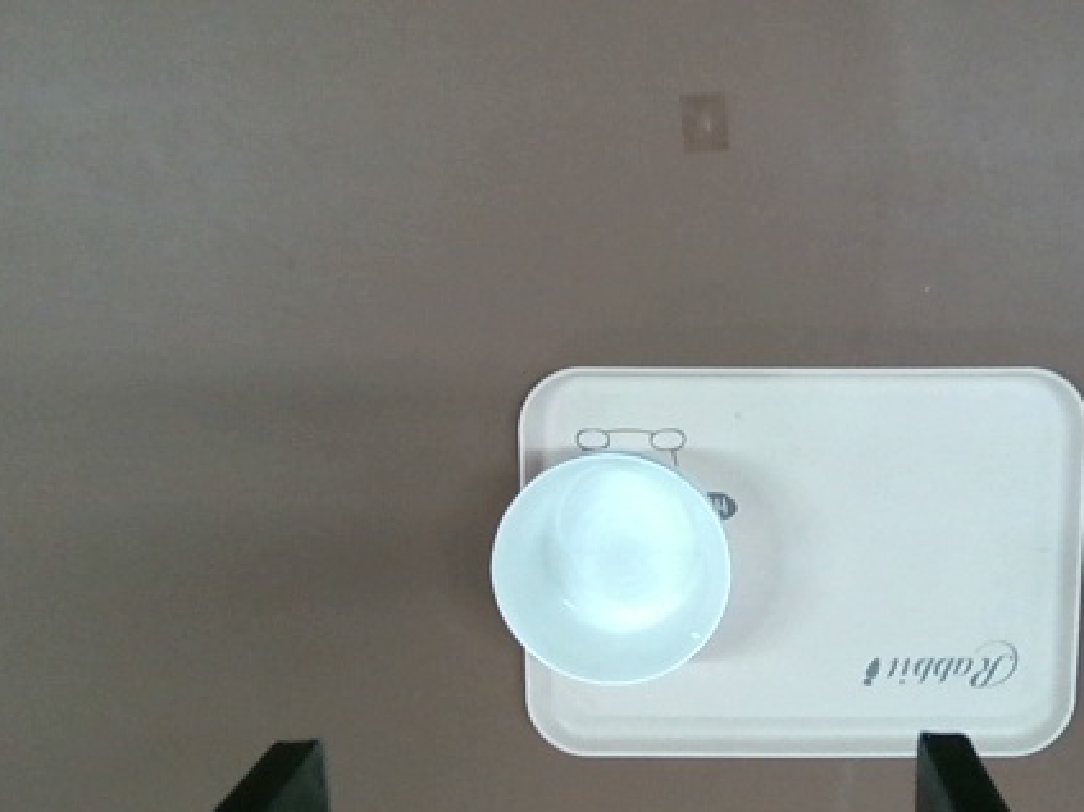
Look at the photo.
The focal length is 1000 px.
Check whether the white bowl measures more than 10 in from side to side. no
